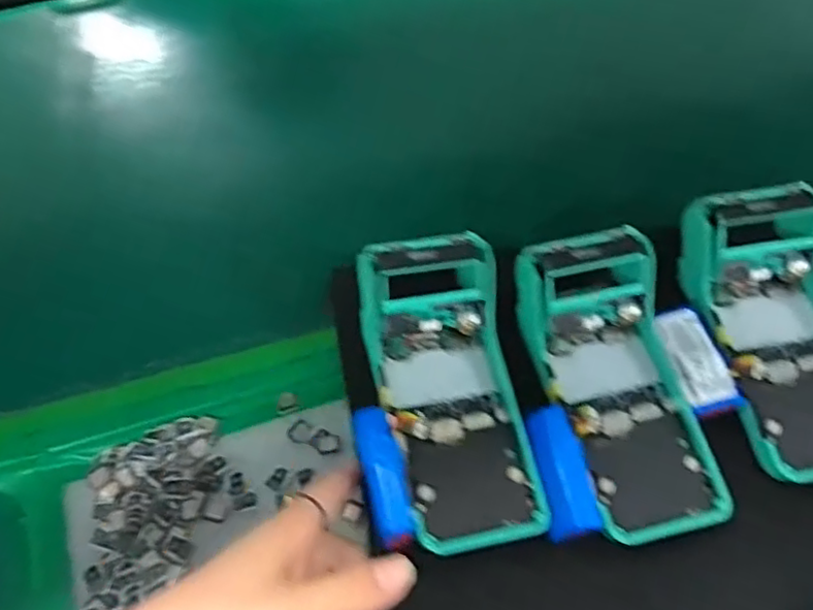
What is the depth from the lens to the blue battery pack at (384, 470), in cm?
34.8
